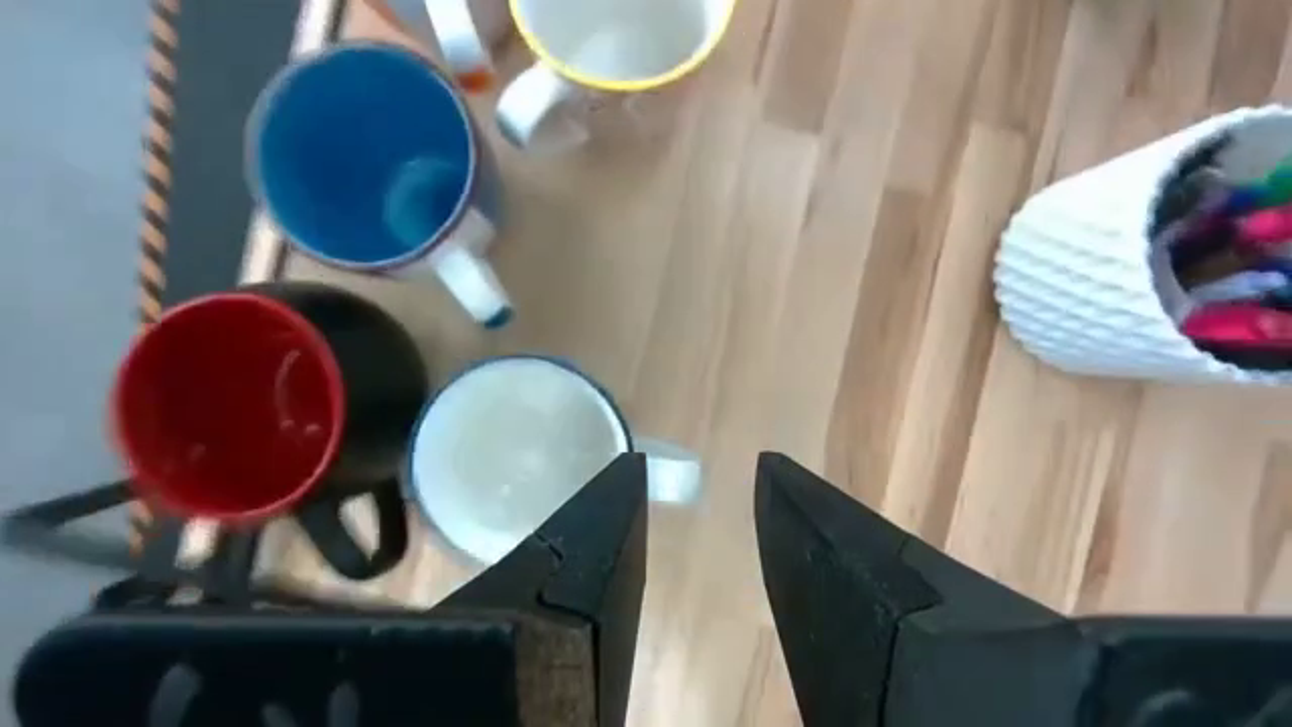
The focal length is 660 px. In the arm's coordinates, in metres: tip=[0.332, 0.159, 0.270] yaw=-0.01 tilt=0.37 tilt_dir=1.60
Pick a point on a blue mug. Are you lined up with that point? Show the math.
Blue mug: at (366, 154)
Going straight down, the gripper lands at: (676, 412)
Offset right in the image: about -0.147 m
Offset up in the image: about 0.126 m
Image right, in the arm's axes = (cos(yaw), sin(yaw)) = (cos(-0.01), sin(-0.01)) = (1.000, -0.010)
Image up, in the arm's axes = (-sin(yaw), cos(yaw)) = (0.010, 1.000)
Move = offset right * image right + offset up * image up = -0.147 * (1.000, -0.010) + 0.126 * (0.010, 1.000) = (-0.146, 0.127) m
Target = tip + move = (0.332, 0.159) + (-0.146, 0.127) = (0.186, 0.286) m
Length of the move = sqrt((-0.146)^2 + 0.127^2) = 0.194 m
Lined up (within 0.02 m)? 0.194 >= 0.02, so no
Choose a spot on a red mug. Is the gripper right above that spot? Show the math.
Red mug: at (229, 406)
Going straight down, the gripper lands at: (676, 412)
Offset right in the image: about -0.195 m
Offset up in the image: about 0.007 m
Image right, in the arm's axes = (cos(yaw), sin(yaw)) = (cos(-0.01), sin(-0.01)) = (1.000, -0.010)
Image up, in the arm's axes = (-sin(yaw), cos(yaw)) = (0.010, 1.000)
Move = offset right * image right + offset up * image up = -0.195 * (1.000, -0.010) + 0.007 * (0.010, 1.000) = (-0.195, 0.009) m
Target = tip + move = (0.332, 0.159) + (-0.195, 0.009) = (0.137, 0.168) m
Length of the move = sqrt((-0.195)^2 + 0.009^2) = 0.195 m
Lined up (within 0.02 m)? 0.195 >= 0.02, so no
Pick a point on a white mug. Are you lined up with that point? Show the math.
White mug: at (521, 455)
Going straight down, the gripper lands at: (676, 412)
Offset right in the image: about -0.061 m
Offset up in the image: about -0.010 m
Image right, in the arm's axes = (cos(yaw), sin(yaw)) = (cos(-0.01), sin(-0.01)) = (1.000, -0.010)
Image up, in the arm's axes = (-sin(yaw), cos(yaw)) = (0.010, 1.000)
Move = offset right * image right + offset up * image up = -0.061 * (1.000, -0.010) + (-0.010) * (0.010, 1.000) = (-0.061, -0.009) m
Target = tip + move = (0.332, 0.159) + (-0.061, -0.009) = (0.271, 0.150) m
Length of the move = sqrt((-0.061)^2 + (-0.009)^2) = 0.062 m
Lined up (within 0.02 m)? 0.062 >= 0.02, so no
